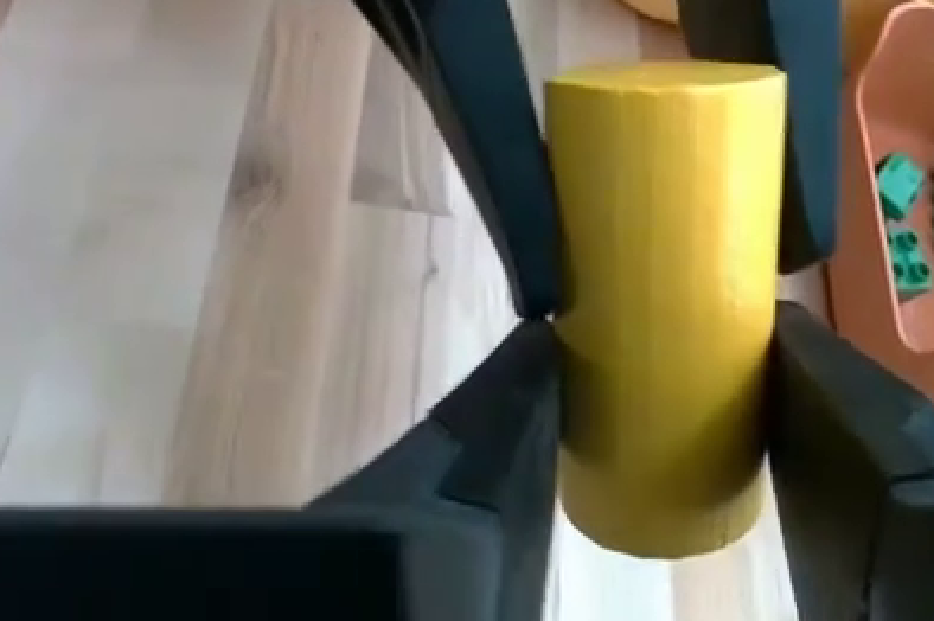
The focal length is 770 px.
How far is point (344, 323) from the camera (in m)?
0.278
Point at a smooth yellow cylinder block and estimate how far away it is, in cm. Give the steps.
Pixel: (667, 131)
Opposite edges: (565, 309), (773, 309)
Size in pixels = 773 - 565 = 208 px
Physical size ≈ 2.5 cm
Distance = focal length · physical size / size in pixels = 770 · 2.5 / 208 = 9.3 cm
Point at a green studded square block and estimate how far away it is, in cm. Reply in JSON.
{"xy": [897, 174], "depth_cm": 37.4}
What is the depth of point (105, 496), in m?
0.228
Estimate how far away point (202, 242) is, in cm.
27.2
